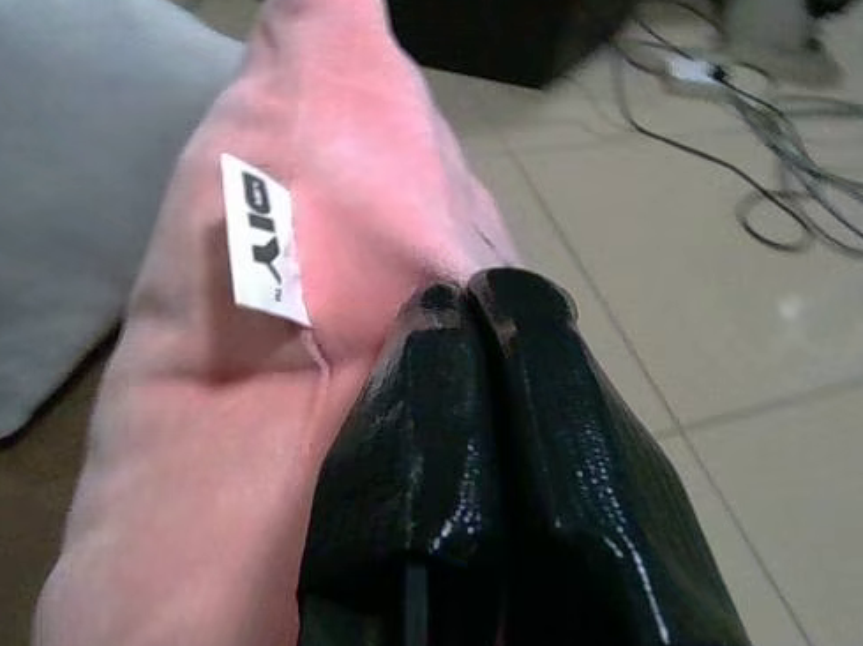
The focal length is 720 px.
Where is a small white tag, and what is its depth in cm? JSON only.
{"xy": [263, 239], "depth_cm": 12.6}
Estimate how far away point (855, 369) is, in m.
1.02
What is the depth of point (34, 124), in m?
0.33
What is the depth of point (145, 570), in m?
0.10
